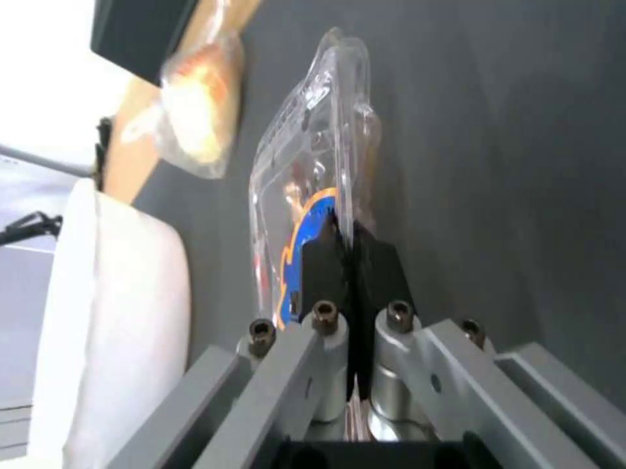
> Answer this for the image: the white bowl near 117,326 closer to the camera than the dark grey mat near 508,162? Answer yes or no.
No
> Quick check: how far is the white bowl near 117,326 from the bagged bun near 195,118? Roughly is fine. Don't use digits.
Six inches
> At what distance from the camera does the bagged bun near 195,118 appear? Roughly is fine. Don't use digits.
Eleven inches
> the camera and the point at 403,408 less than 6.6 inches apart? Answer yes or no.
Yes
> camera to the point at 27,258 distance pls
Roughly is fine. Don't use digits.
Forty inches
